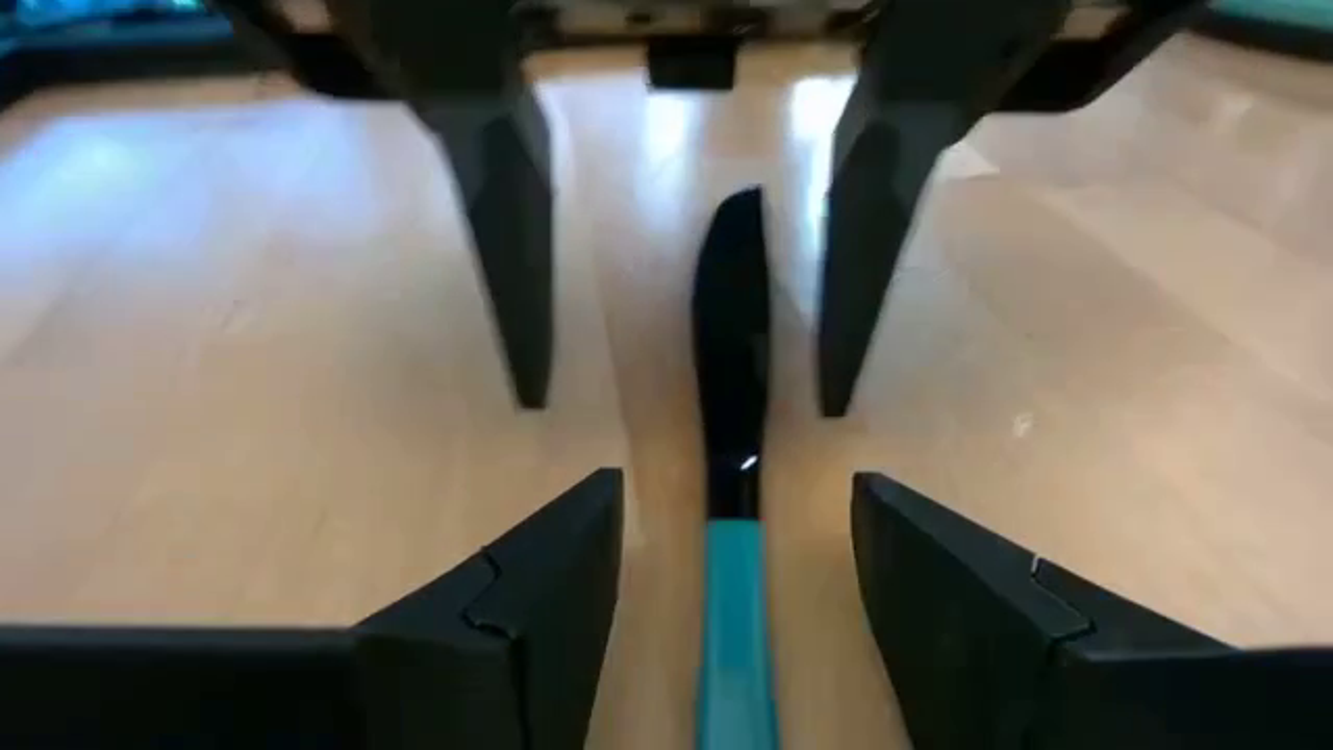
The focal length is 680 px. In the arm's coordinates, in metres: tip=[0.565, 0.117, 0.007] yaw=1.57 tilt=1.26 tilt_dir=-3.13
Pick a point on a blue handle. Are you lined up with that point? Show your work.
Blue handle: at (730, 626)
Spot straight below the gripper: (734, 506)
Gap right in the image ≈ -0.002 m
Gap up in the image ≈ -0.022 m
Image right, in the arm's axes = (cos(yaw), sin(yaw)) = (cos(1.57), sin(1.57)) = (0.001, 1.000)
Image up, in the arm's axes = (-sin(yaw), cos(yaw)) = (-1.000, 0.001)
Move = gap right × image right + gap up × image up = -0.002 × (0.001, 1.000) + (-0.022) × (-1.000, 0.001) = (0.022, -0.002) m
Target = tip + move = (0.565, 0.117) + (0.022, -0.002) = (0.587, 0.115) m
Length of the move = √(0.022² + (-0.002)²) = 0.022 m
Lined up (within 0.02 m)? 0.022 ≥ 0.02, so no
